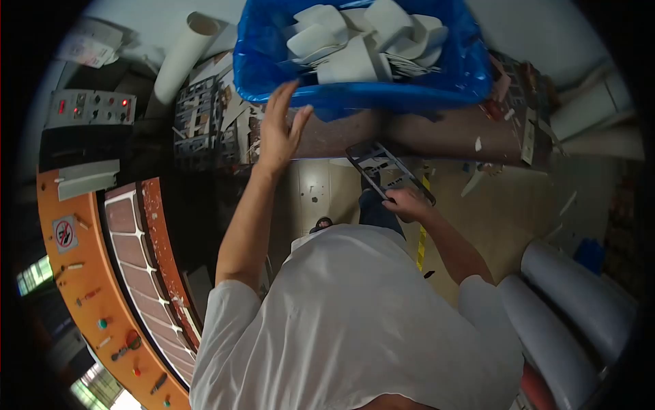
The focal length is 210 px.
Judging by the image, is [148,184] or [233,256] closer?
[233,256]

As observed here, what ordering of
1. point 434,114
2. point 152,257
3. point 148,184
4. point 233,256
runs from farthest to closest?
point 434,114 > point 152,257 > point 148,184 > point 233,256

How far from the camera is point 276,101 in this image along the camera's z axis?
0.291m

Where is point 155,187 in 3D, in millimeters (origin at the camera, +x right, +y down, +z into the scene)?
(-509, -78, 442)

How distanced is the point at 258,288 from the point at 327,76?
619mm

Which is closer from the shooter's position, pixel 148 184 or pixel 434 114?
pixel 148 184

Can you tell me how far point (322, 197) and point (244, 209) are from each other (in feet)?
3.527

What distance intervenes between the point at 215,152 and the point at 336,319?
0.889 m

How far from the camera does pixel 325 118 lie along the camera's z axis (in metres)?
0.626

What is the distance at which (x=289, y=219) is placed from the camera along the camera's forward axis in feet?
4.716

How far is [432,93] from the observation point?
0.411 meters

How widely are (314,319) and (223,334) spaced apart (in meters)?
0.118

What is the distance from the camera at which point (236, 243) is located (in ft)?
1.038

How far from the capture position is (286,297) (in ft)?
0.811

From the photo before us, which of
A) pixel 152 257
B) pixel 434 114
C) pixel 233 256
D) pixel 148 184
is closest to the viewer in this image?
pixel 233 256

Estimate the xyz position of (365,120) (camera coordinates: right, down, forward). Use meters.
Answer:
(0.133, -0.367, 0.751)

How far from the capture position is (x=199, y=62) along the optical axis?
698 mm

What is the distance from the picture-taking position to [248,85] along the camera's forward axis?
1.406ft

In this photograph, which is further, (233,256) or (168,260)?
(168,260)

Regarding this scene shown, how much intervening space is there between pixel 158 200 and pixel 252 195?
1.265ft

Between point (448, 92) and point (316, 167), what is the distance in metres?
1.032

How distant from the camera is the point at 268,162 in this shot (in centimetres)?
32.9

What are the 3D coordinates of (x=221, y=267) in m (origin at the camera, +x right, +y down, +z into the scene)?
(-0.187, 0.090, 0.312)
